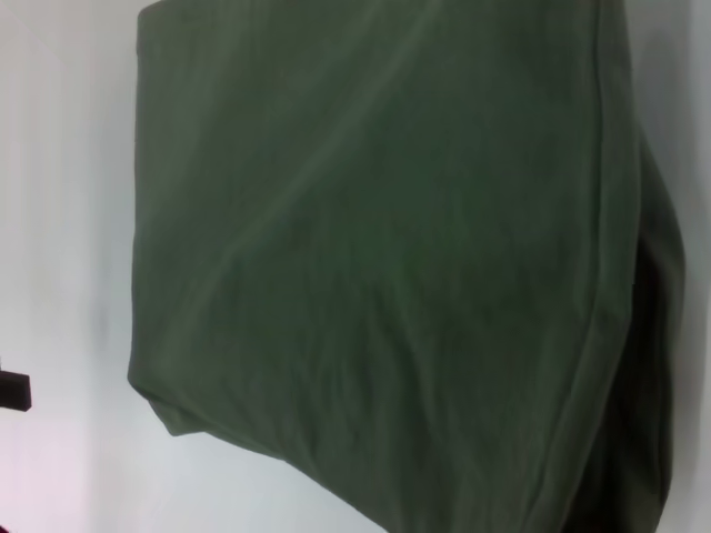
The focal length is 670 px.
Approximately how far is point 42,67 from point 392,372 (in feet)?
1.379

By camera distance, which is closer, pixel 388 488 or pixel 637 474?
pixel 637 474

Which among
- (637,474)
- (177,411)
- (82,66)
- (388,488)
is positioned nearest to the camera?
(637,474)

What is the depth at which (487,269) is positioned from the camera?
10.06 inches

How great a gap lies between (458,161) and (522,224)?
37mm

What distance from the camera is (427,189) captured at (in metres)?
0.273

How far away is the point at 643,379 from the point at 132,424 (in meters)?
0.332

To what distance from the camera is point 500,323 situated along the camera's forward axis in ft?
0.838

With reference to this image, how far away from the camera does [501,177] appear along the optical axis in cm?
25.4

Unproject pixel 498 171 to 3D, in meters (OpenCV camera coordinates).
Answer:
(0.051, -0.037, 0.255)

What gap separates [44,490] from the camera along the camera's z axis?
20.68 inches

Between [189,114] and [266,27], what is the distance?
72mm

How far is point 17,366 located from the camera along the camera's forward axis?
0.563 meters

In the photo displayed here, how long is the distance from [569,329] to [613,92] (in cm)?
8.3

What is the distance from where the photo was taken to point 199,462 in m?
0.396

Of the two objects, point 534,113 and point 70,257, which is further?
point 70,257

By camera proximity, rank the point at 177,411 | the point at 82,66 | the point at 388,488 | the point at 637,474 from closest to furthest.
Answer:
the point at 637,474 < the point at 388,488 < the point at 177,411 < the point at 82,66

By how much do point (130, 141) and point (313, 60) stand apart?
192mm

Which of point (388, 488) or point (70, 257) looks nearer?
point (388, 488)

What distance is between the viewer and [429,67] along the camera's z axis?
0.268 meters

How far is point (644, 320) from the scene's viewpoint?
231mm

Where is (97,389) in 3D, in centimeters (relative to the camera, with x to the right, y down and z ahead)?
(-18.6, 8.5, 47.6)

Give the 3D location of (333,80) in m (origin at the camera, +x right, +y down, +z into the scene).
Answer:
(-0.013, -0.085, 0.304)
